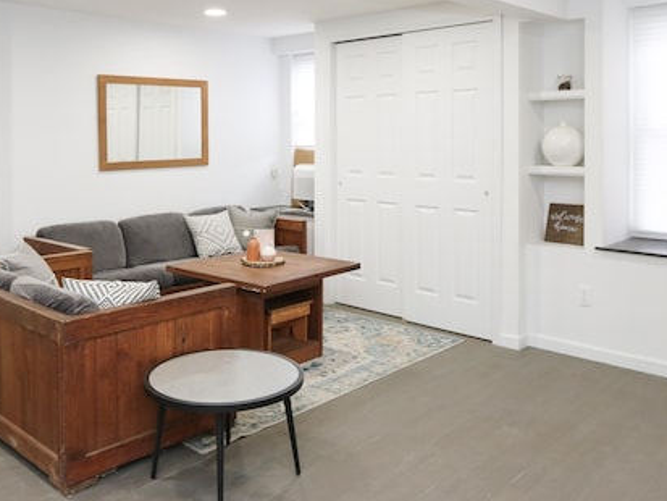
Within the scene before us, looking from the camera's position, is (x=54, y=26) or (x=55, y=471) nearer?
(x=55, y=471)

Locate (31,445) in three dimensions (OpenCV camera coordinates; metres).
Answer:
(-1.25, 0.80, 2.95)

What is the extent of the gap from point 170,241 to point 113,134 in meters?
0.93

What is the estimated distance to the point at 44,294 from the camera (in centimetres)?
293

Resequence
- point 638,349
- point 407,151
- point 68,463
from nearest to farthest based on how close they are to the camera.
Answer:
point 68,463, point 638,349, point 407,151

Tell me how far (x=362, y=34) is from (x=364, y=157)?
0.92 metres

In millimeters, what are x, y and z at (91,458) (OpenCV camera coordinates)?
(-960, 821, 2841)

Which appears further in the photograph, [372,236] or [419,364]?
[372,236]

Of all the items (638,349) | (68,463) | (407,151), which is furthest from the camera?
(407,151)

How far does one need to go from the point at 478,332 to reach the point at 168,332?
2540 millimetres

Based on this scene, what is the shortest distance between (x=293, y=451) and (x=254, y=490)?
24 centimetres

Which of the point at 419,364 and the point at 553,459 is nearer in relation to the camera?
the point at 553,459

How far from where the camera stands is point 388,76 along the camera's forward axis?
5336 millimetres

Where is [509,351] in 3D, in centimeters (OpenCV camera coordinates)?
(113, 65, 471)

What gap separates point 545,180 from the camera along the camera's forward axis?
487cm

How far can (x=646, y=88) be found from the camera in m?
4.55

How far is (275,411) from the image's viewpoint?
12.0 feet

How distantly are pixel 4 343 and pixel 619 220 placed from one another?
3.62 metres

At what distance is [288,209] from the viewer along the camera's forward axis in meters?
6.54

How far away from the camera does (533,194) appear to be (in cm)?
480

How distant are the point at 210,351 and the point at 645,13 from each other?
3.38 meters

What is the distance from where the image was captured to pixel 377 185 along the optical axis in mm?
5473

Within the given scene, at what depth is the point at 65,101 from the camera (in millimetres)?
5164
